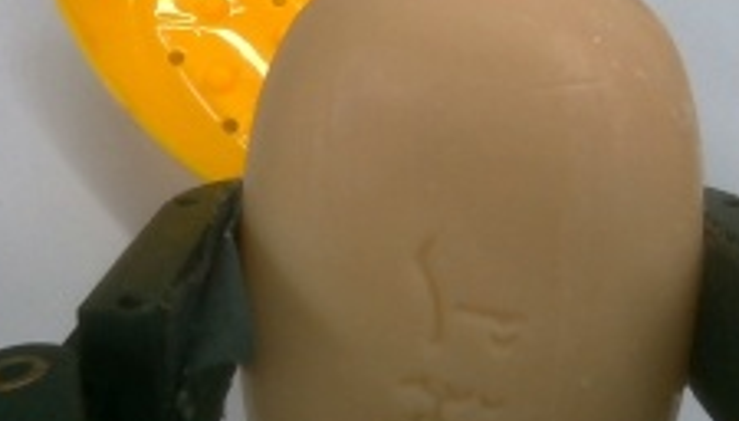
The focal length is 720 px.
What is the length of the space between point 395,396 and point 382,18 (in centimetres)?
4.1

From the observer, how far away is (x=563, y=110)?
7.2 cm

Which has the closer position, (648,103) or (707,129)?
(648,103)

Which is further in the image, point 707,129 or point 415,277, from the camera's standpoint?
point 707,129

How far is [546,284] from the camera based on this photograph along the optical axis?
7.5 cm

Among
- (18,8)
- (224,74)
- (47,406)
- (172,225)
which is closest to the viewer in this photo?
(47,406)

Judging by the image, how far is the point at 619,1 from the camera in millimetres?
80

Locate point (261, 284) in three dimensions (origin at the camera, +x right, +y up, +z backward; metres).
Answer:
(-0.012, -0.008, -0.084)

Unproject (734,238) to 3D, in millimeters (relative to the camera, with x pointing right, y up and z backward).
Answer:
(42, -3, -81)

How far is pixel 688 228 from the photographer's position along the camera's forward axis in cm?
8.1

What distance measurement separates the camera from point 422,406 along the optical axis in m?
0.078

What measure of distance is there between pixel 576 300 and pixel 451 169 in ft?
0.063

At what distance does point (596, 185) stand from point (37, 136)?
0.174 metres

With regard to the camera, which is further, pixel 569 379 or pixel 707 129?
pixel 707 129

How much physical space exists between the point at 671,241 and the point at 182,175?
0.496ft

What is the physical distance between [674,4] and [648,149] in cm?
18.5

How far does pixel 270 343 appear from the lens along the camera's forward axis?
84mm

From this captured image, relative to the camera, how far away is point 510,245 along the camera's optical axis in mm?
74

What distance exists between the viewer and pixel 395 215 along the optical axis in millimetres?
75

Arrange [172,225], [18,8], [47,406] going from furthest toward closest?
[18,8]
[172,225]
[47,406]

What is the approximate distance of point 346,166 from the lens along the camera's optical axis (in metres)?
0.075

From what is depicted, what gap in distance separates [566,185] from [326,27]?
3.1 cm

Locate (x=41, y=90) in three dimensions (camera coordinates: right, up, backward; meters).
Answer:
(-0.094, 0.035, -0.205)
